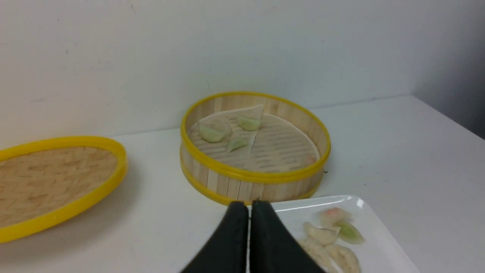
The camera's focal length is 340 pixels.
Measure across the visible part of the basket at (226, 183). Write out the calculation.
Actual size ≈ 24.5 cm
Edges: (180, 148), (330, 148)
Apparent size = 330 − 180 = 150 px
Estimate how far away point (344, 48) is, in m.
0.737
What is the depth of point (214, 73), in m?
0.641
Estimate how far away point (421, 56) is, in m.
0.860
